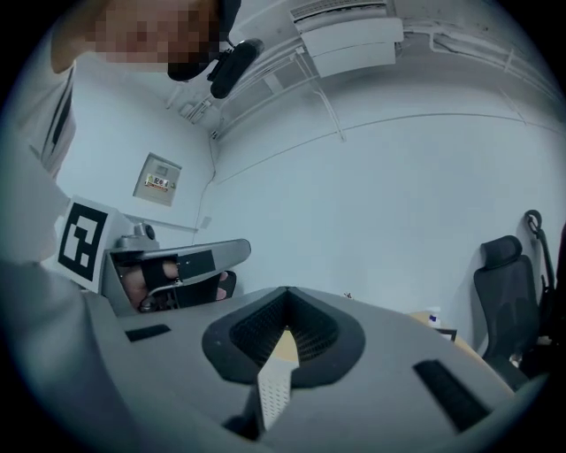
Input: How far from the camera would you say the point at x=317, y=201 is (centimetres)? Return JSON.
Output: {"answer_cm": 97.5}
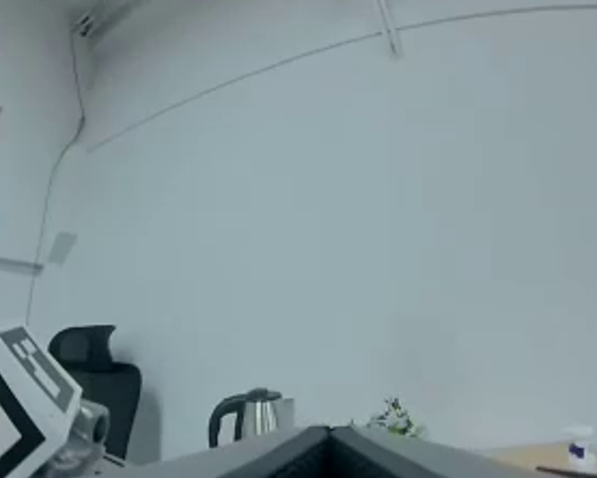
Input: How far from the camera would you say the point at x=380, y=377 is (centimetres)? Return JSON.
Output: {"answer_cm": 84.9}
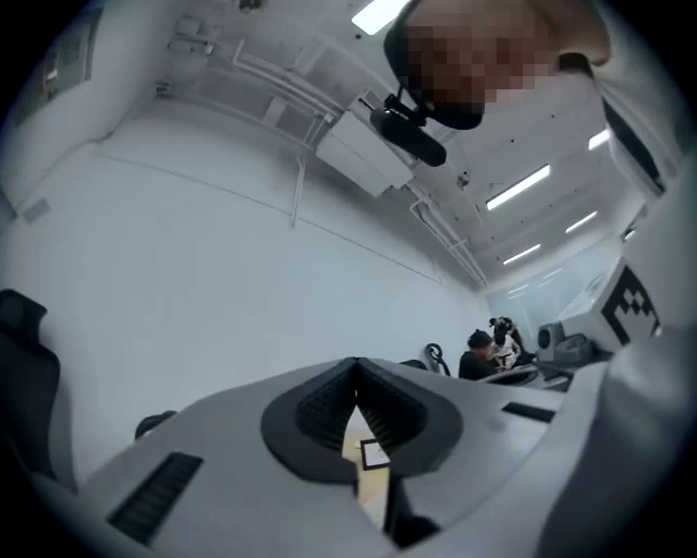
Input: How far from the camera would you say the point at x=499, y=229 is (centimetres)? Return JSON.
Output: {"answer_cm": 339.7}
